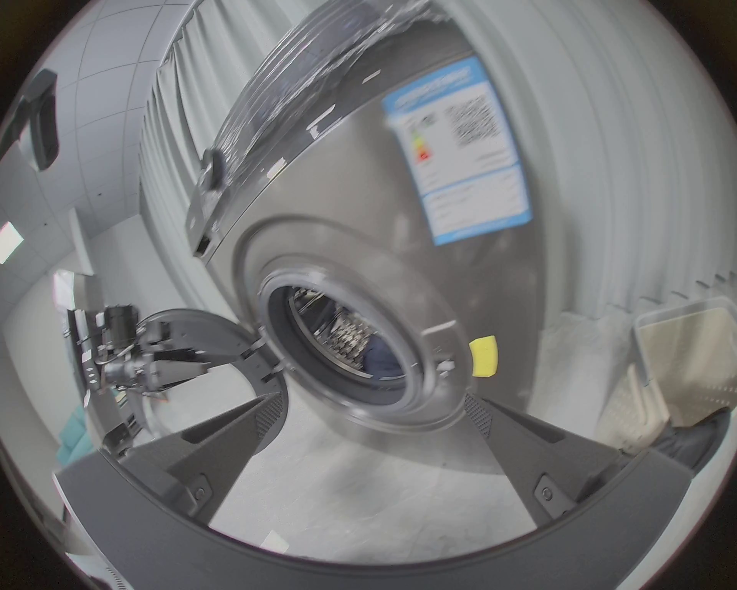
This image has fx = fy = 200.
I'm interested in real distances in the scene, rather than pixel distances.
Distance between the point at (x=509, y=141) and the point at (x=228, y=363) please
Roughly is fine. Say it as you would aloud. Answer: Five hundred fifty millimetres.
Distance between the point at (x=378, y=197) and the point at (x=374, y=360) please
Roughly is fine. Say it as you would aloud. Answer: Three hundred eighty-six millimetres.
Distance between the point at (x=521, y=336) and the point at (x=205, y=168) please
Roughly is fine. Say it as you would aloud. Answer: Four hundred nine millimetres.
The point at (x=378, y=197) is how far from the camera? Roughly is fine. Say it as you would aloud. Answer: One hundred forty-two millimetres.
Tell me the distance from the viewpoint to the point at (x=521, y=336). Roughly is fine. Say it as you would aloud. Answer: One hundred forty-six millimetres.
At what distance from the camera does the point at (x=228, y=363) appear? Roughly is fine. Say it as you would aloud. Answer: Three hundred seventy-six millimetres.
